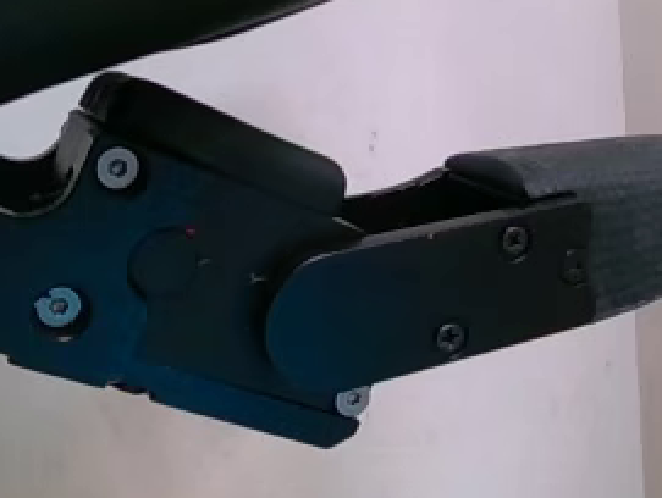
- I'm wondering how far the surface at (67, 491) is from the surface at (475, 89). [mm] A rough figure will do. Number only.
= 234
- I'm wondering how far the surface at (580, 389) is from the surface at (186, 457). [mm] A rough figure will do. Number only.
= 337
- I'm wondering how far the surface at (370, 169) is from the surface at (607, 25). [mm] A rough figure will do. Number only.
= 285
- What distance separates the surface at (67, 491) from the camera? [mm] A rough figure will do. Number only.
= 218
- Give me the range from the camera to the surface at (186, 457). [mm] A rough figure will do. Number only.
= 253
- how far away is the surface at (475, 89) from the camera in this shot
[mm] A rough figure will do. Number only.
= 383
- hey which is further back, the surface at (389, 62) or the surface at (580, 389)
= surface at (580, 389)
- The surface at (607, 25) — depth? [mm] A rough figure will do. Number only.
= 539
